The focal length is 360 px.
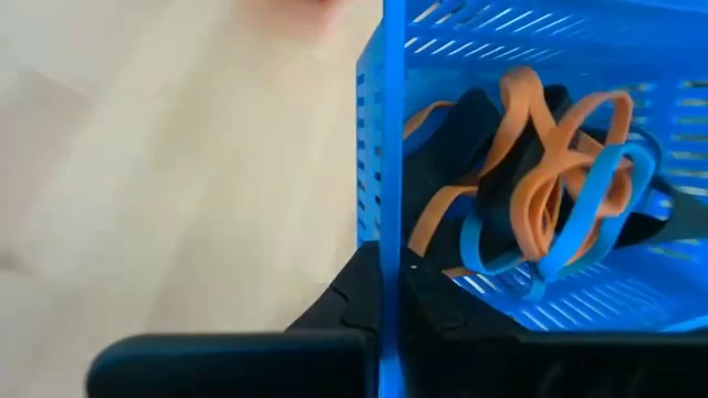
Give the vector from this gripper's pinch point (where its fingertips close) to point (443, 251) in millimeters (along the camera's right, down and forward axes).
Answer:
(33, 8, 65)

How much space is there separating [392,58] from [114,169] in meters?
0.26

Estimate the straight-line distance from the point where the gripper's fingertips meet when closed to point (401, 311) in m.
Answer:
0.03

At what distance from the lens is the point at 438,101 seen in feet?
0.66

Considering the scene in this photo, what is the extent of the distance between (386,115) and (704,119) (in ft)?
0.90

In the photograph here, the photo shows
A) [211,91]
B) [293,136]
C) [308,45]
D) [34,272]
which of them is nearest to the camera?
[34,272]

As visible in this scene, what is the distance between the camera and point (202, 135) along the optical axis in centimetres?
30.7

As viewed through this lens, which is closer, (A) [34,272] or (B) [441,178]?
(B) [441,178]

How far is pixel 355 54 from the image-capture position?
1.423 feet

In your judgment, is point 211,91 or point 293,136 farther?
point 293,136

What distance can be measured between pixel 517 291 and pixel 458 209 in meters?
0.08

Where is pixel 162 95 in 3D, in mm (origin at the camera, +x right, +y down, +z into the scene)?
(-158, -84, 296)

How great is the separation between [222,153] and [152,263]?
107 millimetres

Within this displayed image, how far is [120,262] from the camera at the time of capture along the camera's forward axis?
9.90 inches

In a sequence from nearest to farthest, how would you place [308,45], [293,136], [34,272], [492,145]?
1. [492,145]
2. [34,272]
3. [293,136]
4. [308,45]

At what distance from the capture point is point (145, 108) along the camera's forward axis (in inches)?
11.27

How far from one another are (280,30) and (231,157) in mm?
160

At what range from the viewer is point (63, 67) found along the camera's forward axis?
10.32 inches

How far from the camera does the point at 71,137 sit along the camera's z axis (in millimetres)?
254

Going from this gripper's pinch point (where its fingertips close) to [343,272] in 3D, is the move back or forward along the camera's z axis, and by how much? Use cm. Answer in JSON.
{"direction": "back", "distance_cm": 2.8}

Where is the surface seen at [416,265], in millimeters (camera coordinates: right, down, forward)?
(15, 17, 86)

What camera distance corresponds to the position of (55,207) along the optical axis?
239 millimetres

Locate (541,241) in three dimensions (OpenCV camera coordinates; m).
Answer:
(0.084, 0.020, 0.159)

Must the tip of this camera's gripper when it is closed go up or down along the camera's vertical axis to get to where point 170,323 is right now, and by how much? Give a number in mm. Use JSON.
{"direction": "down", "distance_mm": 74}

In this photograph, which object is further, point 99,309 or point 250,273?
point 250,273

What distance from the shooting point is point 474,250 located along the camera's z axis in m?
0.17

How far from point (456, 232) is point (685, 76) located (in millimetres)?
207
